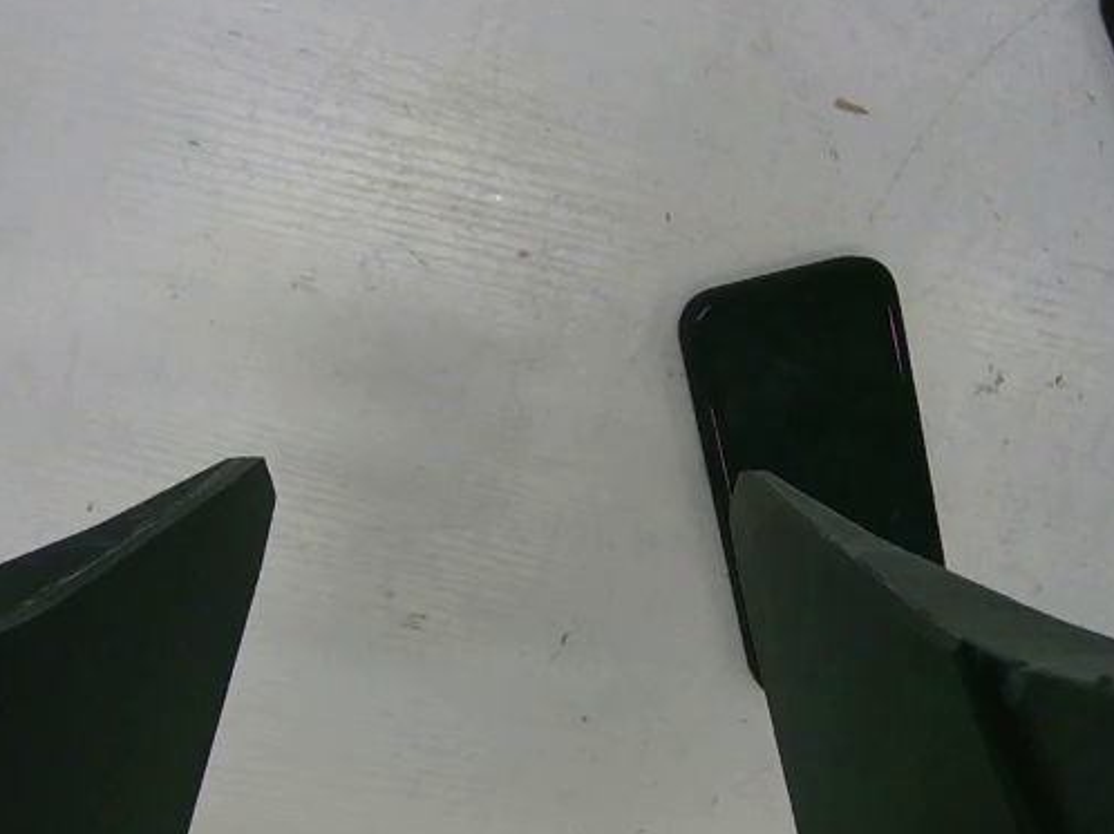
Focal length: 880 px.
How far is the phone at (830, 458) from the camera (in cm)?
31.1
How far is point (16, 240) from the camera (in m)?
0.273
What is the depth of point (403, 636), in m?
0.302
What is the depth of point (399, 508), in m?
0.297
